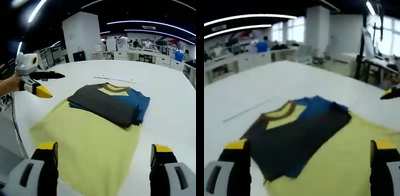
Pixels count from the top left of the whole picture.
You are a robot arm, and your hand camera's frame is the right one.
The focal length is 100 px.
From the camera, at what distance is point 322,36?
3.657 meters

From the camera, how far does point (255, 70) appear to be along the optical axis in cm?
82.4

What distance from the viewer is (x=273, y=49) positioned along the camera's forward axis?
243.8 cm

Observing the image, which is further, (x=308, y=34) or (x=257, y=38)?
(x=257, y=38)

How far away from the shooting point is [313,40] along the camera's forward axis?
12.844 ft

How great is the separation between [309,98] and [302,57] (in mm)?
2240

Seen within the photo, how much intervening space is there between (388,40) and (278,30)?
5928 millimetres

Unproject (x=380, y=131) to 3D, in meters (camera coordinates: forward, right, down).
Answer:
(0.247, 0.247, 0.108)

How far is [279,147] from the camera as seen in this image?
226 millimetres

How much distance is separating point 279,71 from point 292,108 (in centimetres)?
46.4

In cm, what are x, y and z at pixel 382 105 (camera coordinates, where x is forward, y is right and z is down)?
(36.5, 36.1, 3.6)

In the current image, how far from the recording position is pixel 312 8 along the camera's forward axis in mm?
3187

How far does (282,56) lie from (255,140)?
3139mm

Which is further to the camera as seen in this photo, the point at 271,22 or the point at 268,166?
the point at 271,22

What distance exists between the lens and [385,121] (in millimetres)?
279

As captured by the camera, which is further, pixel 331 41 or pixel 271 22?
pixel 271 22

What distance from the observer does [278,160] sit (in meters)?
0.197
